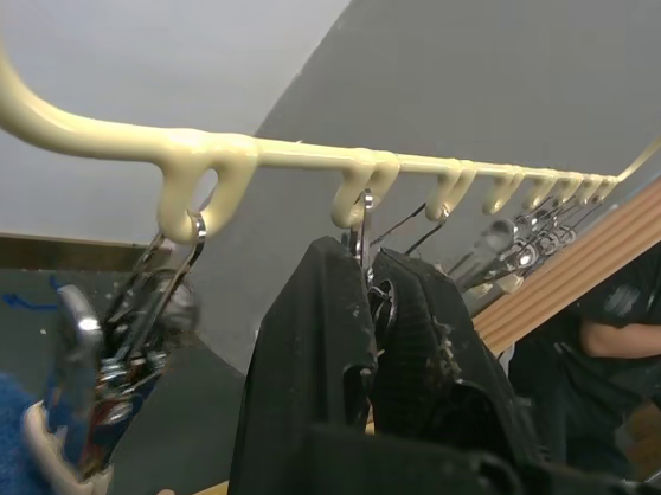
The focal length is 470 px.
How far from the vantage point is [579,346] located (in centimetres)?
97.1

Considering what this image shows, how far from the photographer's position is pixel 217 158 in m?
0.08

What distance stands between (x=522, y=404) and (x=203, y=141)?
2.55 inches

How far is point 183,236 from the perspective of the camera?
84 mm

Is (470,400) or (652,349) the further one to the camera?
(652,349)

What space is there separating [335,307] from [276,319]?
0.033 feet

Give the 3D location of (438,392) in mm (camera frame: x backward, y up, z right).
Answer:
(-64, -20, 15)

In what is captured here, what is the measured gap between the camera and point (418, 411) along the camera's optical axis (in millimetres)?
66

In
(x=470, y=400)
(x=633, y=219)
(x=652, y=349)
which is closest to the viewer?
(x=470, y=400)

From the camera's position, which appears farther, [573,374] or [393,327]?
[573,374]

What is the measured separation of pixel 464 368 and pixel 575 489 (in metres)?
0.02

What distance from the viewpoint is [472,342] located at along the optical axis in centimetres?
7.0

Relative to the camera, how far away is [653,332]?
0.93 meters

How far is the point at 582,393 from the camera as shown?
0.97 m

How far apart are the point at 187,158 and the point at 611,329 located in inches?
41.71

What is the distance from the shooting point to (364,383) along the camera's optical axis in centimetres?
6.4

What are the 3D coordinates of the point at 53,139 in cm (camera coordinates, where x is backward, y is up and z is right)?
(-6.8, 1.6, -4.2)

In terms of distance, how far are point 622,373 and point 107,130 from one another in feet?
3.70

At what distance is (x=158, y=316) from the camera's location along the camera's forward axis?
3.65 inches

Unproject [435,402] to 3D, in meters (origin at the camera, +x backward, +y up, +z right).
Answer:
(-0.065, -0.021, 0.014)

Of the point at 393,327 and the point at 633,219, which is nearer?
the point at 393,327

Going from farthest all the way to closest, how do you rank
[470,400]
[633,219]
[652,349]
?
[652,349] → [633,219] → [470,400]

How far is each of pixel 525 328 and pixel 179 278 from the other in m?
0.49
